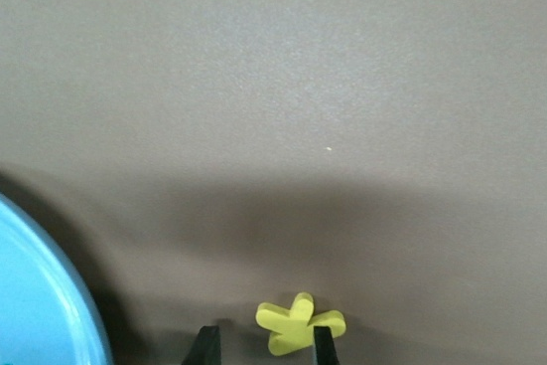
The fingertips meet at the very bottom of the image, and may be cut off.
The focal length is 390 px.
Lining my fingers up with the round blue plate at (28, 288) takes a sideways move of 100 millimetres left.
